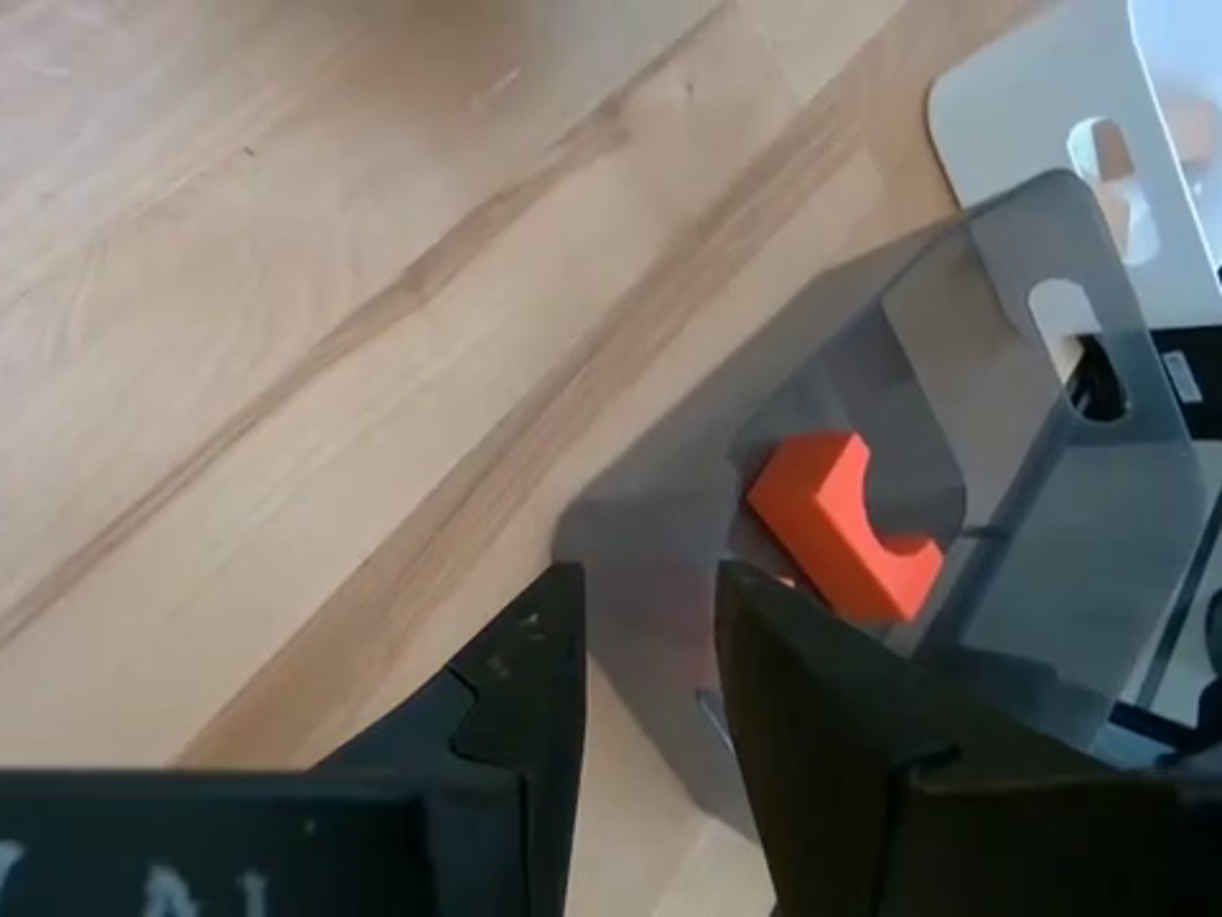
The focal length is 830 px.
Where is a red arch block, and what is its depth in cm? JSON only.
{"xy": [874, 574], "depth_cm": 25.1}
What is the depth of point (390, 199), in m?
0.21
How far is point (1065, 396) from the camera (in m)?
0.37
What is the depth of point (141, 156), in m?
0.18
